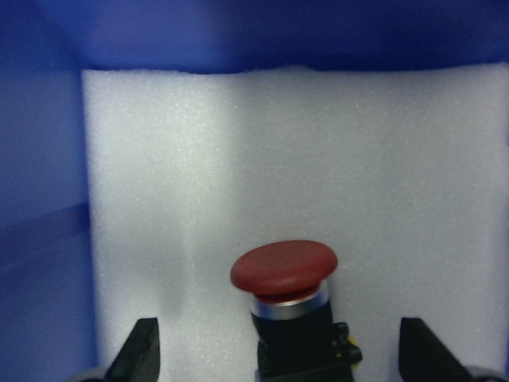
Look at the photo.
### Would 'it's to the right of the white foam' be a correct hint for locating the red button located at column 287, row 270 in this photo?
no

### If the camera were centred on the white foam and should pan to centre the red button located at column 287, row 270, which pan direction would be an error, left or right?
right

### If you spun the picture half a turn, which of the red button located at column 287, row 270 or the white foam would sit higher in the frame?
the red button

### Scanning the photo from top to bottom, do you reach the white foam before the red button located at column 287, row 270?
yes

